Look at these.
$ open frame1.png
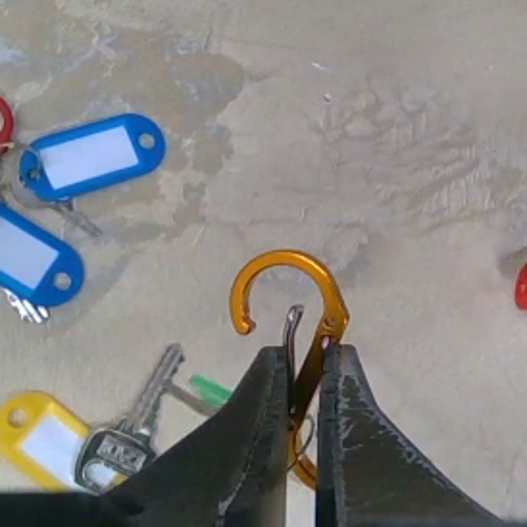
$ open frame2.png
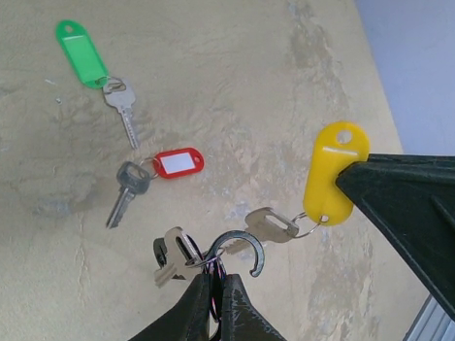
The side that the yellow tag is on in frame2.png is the right.
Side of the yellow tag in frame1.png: left.
